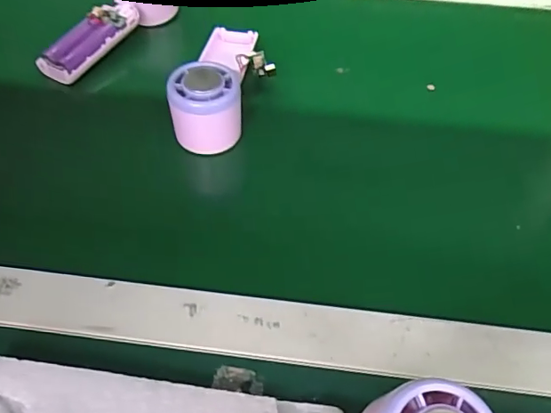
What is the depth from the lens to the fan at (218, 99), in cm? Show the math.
Opposite edges: (251, 30), (190, 152)
Actual size across the view ≈ 11.9 cm
Size in the image = √((251 - 190)² + (152 - 30)²) = 136 px
Focal length ≈ 510 px
Distance = focal length · actual size / size in the image = 510 · 11.9 / 136 = 44.6 cm
